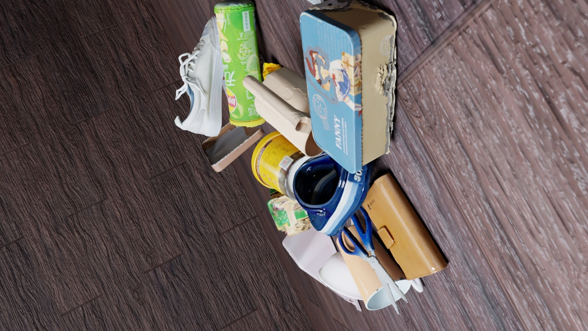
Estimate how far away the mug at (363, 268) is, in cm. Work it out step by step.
Opposite edges: (342, 236), (391, 303)
True size across the view ~ 13.3 cm
Size in pixels = sqrt((391 - 342)**2 + (303 - 236)**2) = 83 px
Focal length ~ 420 px
Depth = focal length * true size / size in pixels = 420 * 13.3 / 83 = 67.3 cm
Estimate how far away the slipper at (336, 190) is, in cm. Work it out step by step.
Opposite edges: (327, 154), (328, 235)
True size across the view ~ 12.0 cm
Size in pixels = sqrt((328 - 327)**2 + (235 - 154)**2) = 81 px
Depth = focal length * true size / size in pixels = 420 * 12.0 / 81 = 62.2 cm
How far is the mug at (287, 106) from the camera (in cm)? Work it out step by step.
Opposite edges: (281, 67), (307, 155)
True size across the view ~ 12.3 cm
Size in pixels = sqrt((307 - 281)**2 + (155 - 67)**2) = 92 px
Depth = focal length * true size / size in pixels = 420 * 12.3 / 92 = 56.2 cm
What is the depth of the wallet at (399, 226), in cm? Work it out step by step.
Opposite edges: (374, 180), (433, 274)
True size across the view ~ 14.4 cm
Size in pixels = sqrt((433 - 374)**2 + (274 - 180)**2) = 111 px
Depth = focal length * true size / size in pixels = 420 * 14.4 / 111 = 54.5 cm
